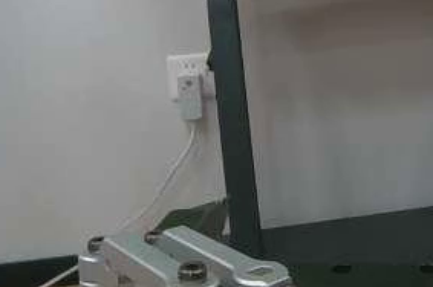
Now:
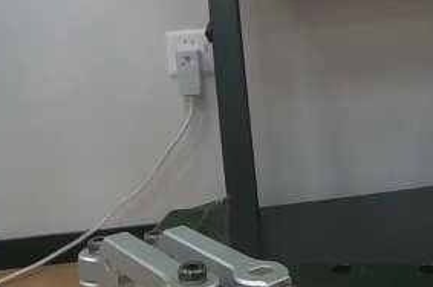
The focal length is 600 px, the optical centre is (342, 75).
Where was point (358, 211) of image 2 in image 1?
[360, 233]
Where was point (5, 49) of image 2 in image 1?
[7, 75]
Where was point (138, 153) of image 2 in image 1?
[140, 176]
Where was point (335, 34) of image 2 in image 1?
[335, 56]
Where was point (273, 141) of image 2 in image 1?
[274, 163]
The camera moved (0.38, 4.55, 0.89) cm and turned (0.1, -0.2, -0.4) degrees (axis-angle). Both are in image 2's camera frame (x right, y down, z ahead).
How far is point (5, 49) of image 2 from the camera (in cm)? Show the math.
Match in image 1: (7, 75)
Lens distortion: small
Corrected for the turn = (7, 75) rotated by (-0.1, 0.2, 0.4) degrees = (10, 74)
Shift in y = 74 − 49 = 25 px
Pixels from centre = 74 − 75 = -1 px
Depth = (focal length × move down − pixels from centre × move ahead) ÷ shift = (600 × 4.55 − (-1) × 0.89) ÷ 25 = (2730 − (-0.89)) ÷ 25 = 2730.89 ÷ 25 = 109.2 cm
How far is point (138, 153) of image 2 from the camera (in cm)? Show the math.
Match in image 1: (140, 176)
Lens distortion: small
Corrected for the turn = (140, 176) rotated by (-0.1, 0.2, 0.4) degrees = (142, 176)
Shift in y = 176 − 153 = 23 px
Pixels from centre = 176 − 75 = 101 px
Depth = (focal length × move down − pixels from centre × move ahead) ÷ shift = (600 × 4.55 − 101 × 0.89) ÷ 23 = (2730 − 89.89) ÷ 23 = 2640.11 ÷ 23 = 114.8 cm
